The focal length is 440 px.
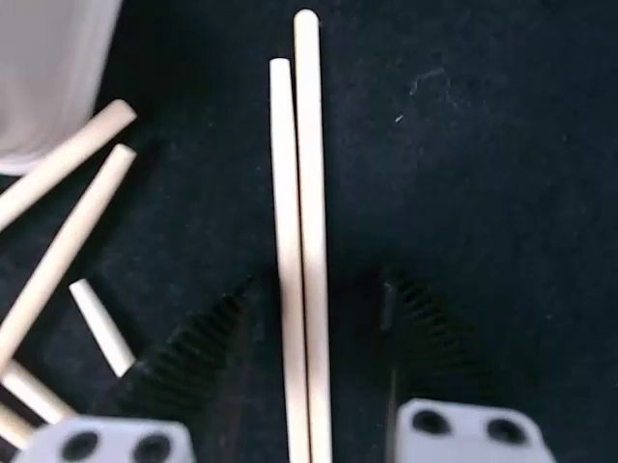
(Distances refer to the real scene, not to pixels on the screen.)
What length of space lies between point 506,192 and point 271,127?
0.210 ft

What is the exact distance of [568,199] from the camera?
11.7cm

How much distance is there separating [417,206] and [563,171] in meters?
0.039

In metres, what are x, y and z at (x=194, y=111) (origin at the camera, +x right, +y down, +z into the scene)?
(-0.027, -0.028, 0.109)

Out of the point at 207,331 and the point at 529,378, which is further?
the point at 529,378

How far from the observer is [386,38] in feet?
0.352

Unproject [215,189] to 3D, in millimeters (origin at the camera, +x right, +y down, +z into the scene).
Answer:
(-23, -9, 113)

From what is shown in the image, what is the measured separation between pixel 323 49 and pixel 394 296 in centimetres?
6.3

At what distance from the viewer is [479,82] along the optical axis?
110mm

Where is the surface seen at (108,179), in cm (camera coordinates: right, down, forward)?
(-4.7, -1.1, 10.6)

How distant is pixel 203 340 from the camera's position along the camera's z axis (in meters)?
0.099

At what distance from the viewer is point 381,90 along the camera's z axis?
0.360 feet

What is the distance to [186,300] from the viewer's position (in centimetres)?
11.9

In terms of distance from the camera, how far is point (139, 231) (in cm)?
11.4

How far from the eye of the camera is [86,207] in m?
0.107

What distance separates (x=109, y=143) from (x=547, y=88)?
11.1cm

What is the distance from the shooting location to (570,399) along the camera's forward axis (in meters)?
0.130

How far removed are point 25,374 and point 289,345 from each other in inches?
2.82

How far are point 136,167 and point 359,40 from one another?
64 millimetres
